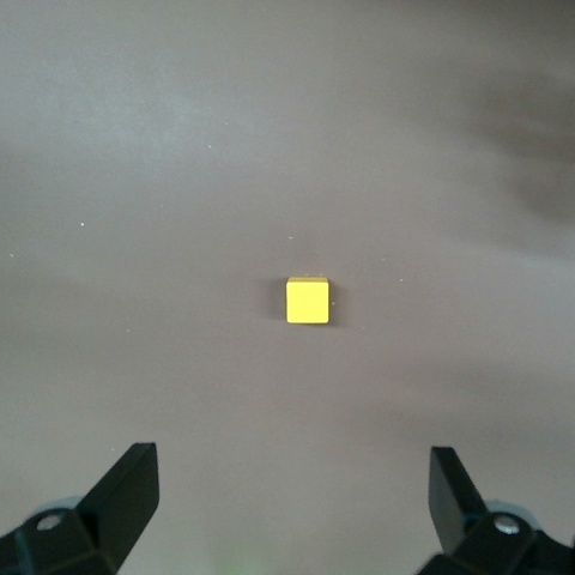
how far do the fingers have to go forward to get to the block
(Unit: millimeters)
=> about 392mm
